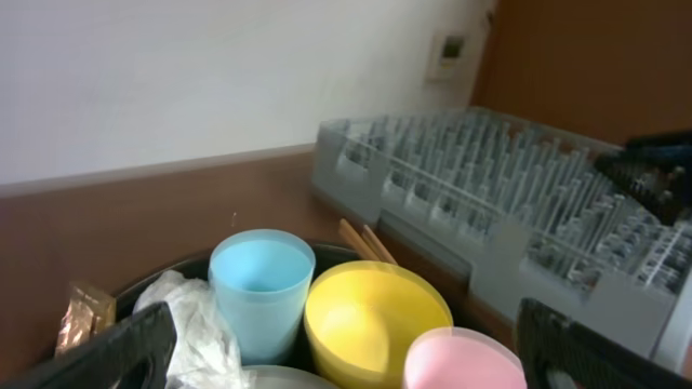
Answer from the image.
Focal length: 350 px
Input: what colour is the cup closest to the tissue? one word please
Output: blue
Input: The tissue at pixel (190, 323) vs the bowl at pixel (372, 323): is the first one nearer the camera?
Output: yes
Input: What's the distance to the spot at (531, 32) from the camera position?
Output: 92.3 centimetres
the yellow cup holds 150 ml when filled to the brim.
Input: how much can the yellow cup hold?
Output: 150 ml
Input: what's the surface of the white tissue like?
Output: it's crumpled and full of creases.
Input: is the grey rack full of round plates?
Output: no, the grey rack has no plates in it, just rows of upright prongs.
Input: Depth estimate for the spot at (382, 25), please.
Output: 77.0 centimetres
